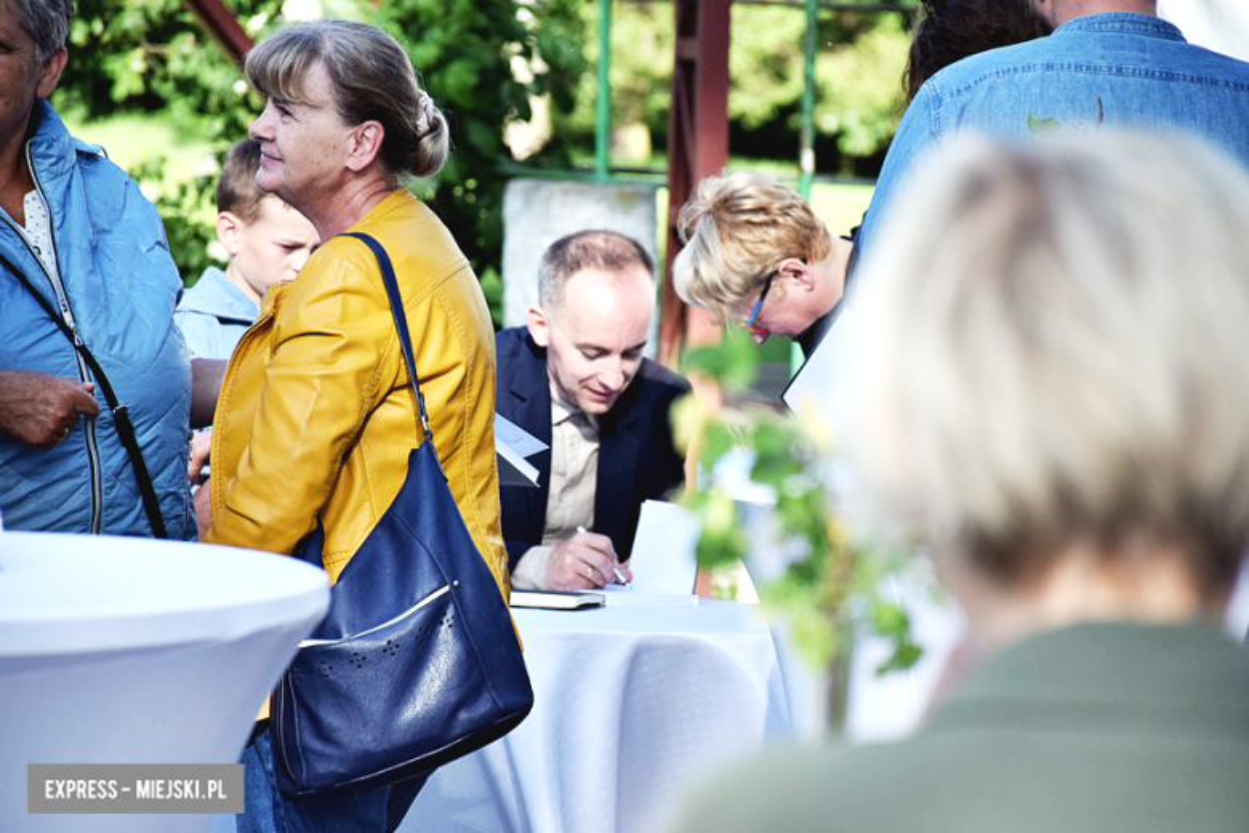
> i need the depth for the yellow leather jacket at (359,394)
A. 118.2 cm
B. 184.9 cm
B.
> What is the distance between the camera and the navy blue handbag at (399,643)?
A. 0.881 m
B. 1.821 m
B.
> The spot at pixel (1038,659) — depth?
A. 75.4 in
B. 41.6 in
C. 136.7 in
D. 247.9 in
B.
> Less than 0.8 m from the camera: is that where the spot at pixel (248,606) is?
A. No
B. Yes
A.
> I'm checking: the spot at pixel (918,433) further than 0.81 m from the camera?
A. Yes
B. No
A.
